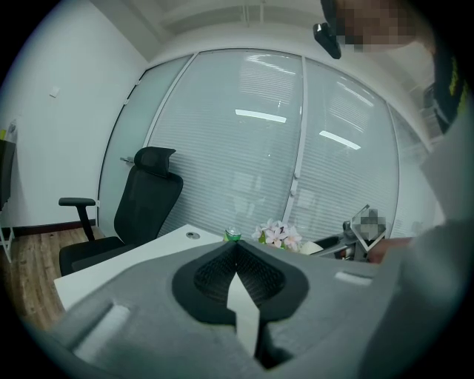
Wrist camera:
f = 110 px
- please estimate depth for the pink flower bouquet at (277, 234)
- About 0.332 meters.
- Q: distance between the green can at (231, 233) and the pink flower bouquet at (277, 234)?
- About 0.166 meters.
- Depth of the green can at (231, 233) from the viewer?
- About 0.401 meters.
